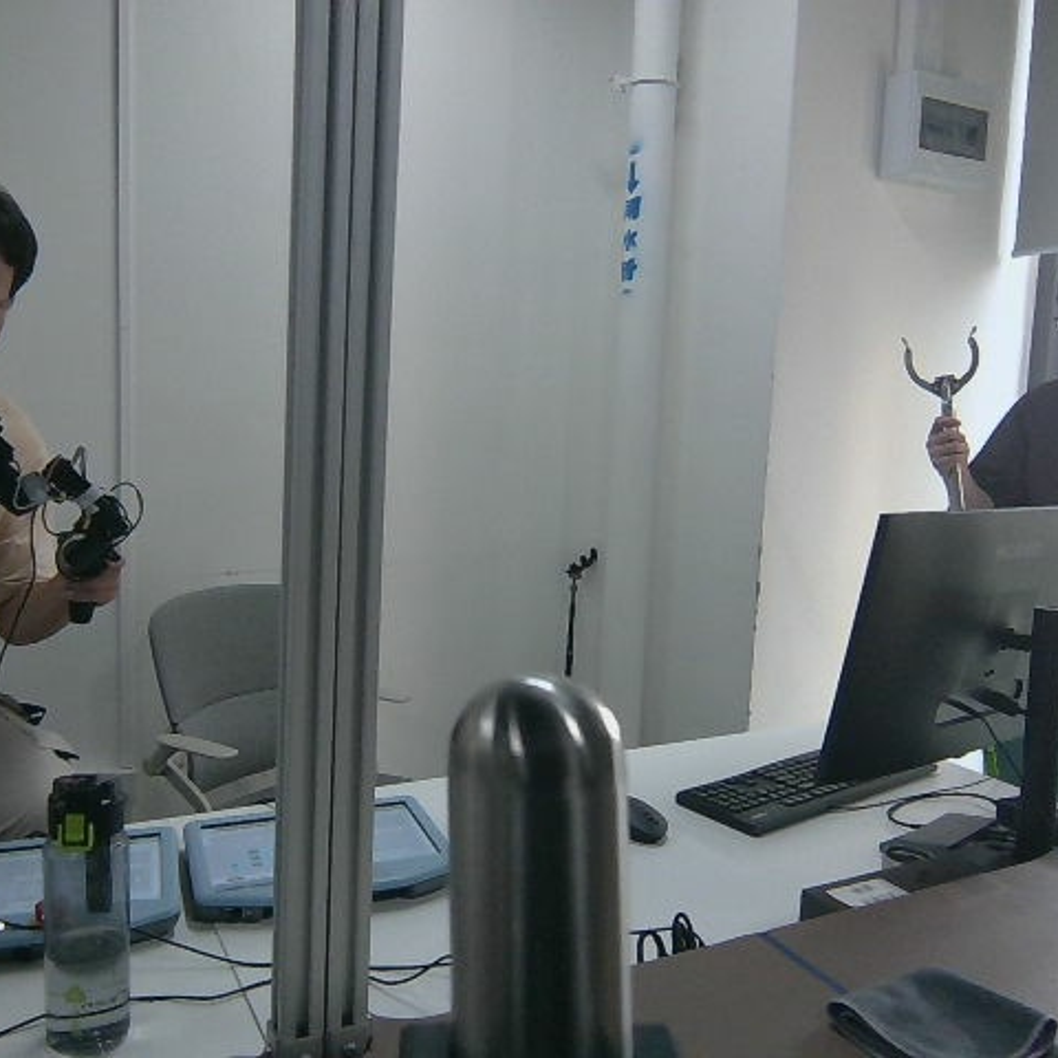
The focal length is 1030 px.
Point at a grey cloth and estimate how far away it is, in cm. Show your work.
Position in the image: (931, 1012)
Opposite edges: (829, 1012), (1041, 1012)
Size in the image = 1041 - 829 = 212 px
Real size ≈ 14.6 cm
Distance from the camera = focal length * real size / size in the image = 1030 * 14.6 / 212 = 70.9 cm
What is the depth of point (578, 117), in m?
2.90
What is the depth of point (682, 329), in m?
2.71
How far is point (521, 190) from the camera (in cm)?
285.4
